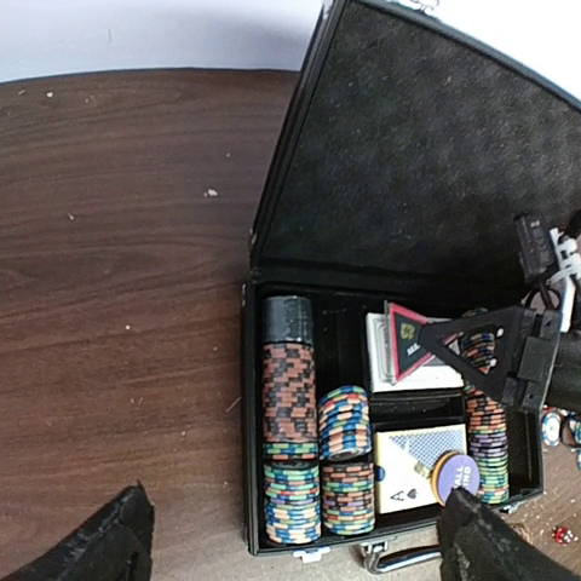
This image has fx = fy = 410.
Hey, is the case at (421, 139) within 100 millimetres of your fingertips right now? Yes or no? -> no
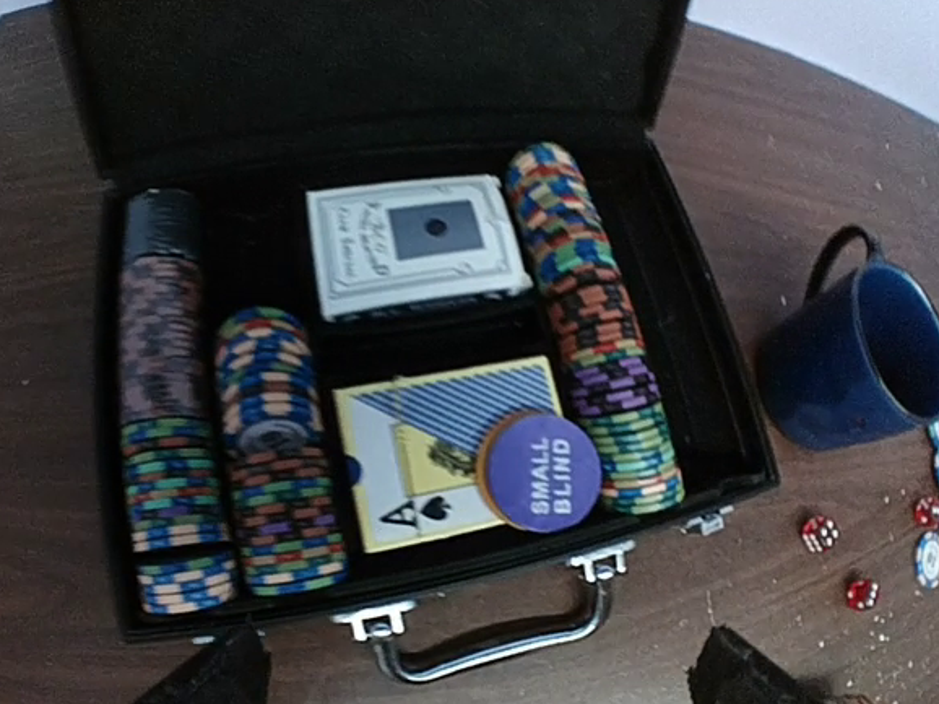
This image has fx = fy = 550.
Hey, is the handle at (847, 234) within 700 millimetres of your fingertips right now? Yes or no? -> yes
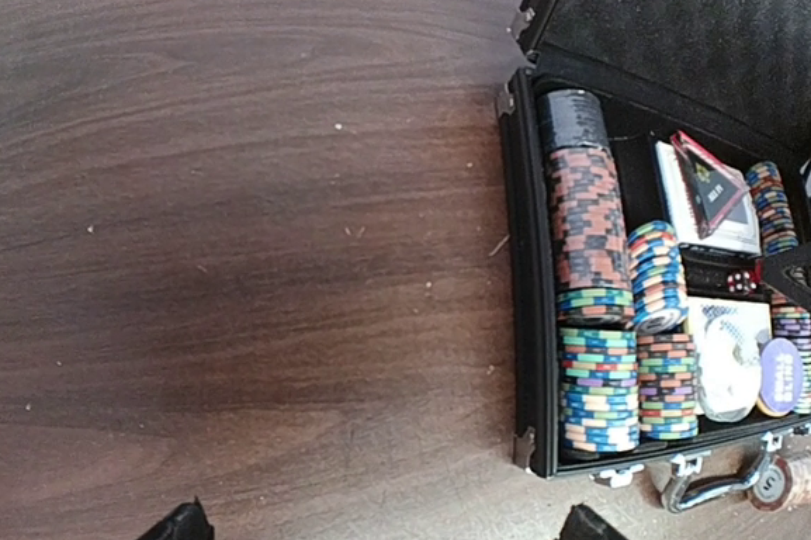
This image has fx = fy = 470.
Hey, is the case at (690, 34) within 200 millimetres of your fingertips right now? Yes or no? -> no
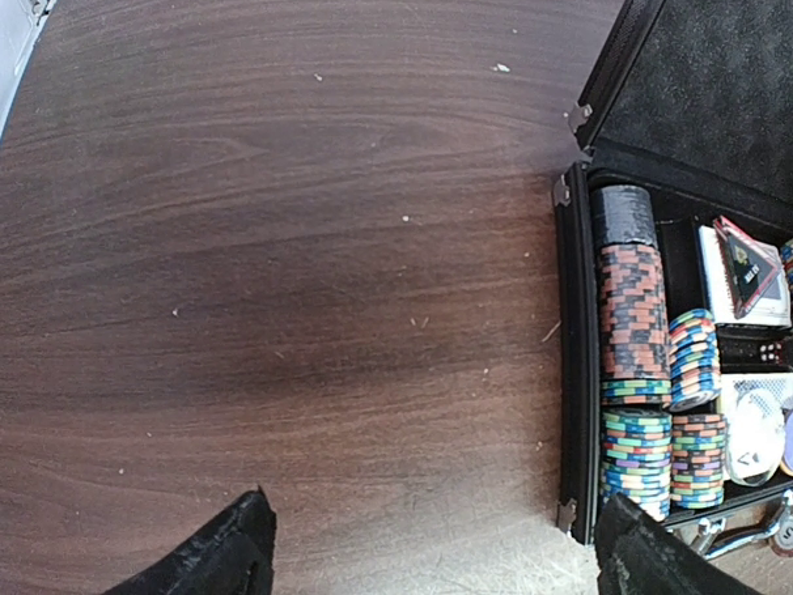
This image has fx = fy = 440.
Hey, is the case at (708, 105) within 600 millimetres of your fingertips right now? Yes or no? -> yes
